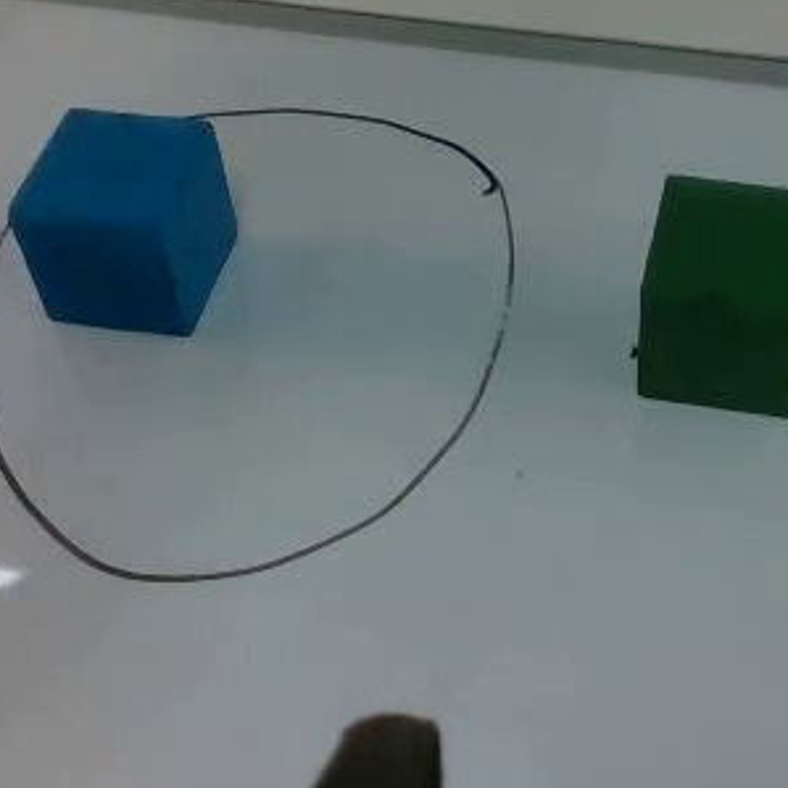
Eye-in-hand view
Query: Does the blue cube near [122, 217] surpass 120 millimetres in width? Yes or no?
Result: No.
